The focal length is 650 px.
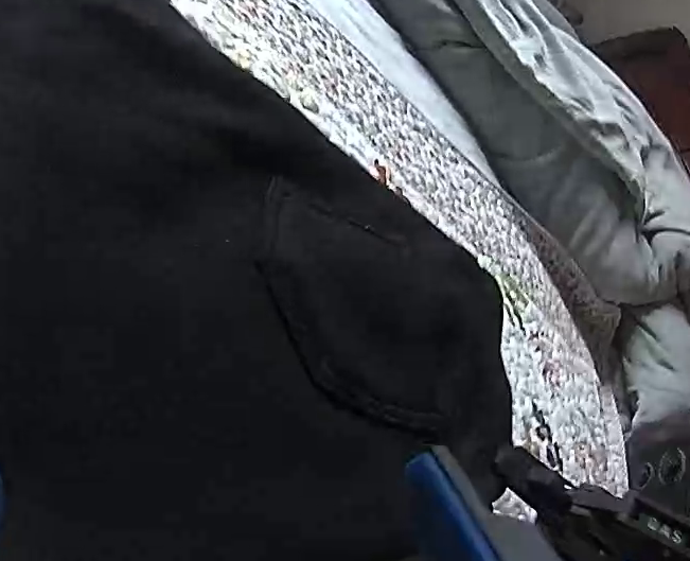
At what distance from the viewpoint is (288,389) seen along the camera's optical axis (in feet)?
0.593

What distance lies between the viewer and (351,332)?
21.7cm

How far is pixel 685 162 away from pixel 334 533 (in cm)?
176.4

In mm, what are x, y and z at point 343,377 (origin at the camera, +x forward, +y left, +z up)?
(204, 0, -30)

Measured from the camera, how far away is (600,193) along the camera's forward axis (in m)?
0.969

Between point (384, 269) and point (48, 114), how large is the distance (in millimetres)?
139

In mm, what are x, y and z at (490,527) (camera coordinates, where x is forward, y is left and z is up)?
(95, -24, -38)

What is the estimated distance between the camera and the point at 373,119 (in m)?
0.553

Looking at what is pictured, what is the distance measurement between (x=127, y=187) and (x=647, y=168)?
1.234 meters

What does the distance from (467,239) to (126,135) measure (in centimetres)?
50.6

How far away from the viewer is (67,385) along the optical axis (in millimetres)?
128

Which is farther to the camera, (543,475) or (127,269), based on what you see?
(543,475)

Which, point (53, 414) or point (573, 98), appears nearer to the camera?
point (53, 414)

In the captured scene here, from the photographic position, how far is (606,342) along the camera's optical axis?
1059mm

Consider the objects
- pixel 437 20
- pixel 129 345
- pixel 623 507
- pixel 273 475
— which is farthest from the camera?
pixel 437 20

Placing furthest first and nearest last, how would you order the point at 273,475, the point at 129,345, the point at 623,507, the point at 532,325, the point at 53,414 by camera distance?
1. the point at 532,325
2. the point at 623,507
3. the point at 273,475
4. the point at 129,345
5. the point at 53,414

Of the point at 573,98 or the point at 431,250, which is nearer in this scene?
the point at 431,250

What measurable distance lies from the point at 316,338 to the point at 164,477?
0.073m

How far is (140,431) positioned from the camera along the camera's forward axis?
13.9 cm

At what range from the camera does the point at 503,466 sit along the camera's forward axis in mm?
286

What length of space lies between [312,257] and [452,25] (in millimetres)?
803

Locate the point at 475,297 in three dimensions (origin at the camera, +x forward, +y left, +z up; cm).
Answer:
(31.6, -6.4, -0.8)

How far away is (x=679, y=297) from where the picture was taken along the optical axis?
3.798ft
